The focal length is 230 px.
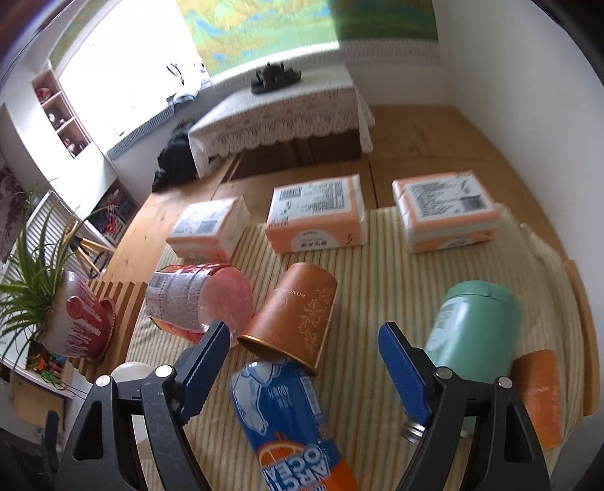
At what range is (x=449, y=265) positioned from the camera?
0.728ft

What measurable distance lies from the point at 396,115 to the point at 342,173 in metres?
0.686

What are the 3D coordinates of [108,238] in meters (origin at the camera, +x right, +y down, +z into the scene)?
(-1.931, -0.229, 1.702)

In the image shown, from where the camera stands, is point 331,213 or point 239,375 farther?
point 331,213

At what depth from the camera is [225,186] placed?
1035mm

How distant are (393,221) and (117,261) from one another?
1347mm

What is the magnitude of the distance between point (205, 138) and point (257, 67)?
710 millimetres

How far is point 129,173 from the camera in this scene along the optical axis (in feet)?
5.814

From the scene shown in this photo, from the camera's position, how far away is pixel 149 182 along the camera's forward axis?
1880 mm

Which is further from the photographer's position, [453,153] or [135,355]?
[453,153]

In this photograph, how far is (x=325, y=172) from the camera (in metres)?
0.885

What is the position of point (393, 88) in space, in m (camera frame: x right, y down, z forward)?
(0.572, -1.101, 1.095)

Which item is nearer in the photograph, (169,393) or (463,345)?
(169,393)

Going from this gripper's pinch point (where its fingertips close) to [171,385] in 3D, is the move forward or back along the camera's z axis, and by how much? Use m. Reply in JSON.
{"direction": "back", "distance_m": 0.065}

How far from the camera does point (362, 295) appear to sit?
23.4cm

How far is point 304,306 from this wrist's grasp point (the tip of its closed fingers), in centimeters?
5.1

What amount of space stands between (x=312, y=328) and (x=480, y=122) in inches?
56.93

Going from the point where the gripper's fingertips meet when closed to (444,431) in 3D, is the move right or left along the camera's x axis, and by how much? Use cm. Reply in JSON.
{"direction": "right", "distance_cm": 3.7}

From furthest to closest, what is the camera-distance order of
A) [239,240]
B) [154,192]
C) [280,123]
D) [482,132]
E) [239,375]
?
1. [154,192]
2. [482,132]
3. [280,123]
4. [239,240]
5. [239,375]

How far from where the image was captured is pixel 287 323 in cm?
16.8

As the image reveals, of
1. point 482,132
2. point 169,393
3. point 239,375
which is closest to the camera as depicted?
point 169,393

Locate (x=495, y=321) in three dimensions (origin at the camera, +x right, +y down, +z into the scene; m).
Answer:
(0.129, 0.040, 0.114)

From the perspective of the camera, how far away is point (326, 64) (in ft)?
3.308

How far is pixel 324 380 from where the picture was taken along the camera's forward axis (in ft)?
0.642

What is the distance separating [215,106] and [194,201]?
0.828 metres

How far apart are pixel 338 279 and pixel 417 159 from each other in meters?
0.837

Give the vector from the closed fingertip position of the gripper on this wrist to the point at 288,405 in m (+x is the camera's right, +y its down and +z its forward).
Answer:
(-0.011, 0.061, 0.008)
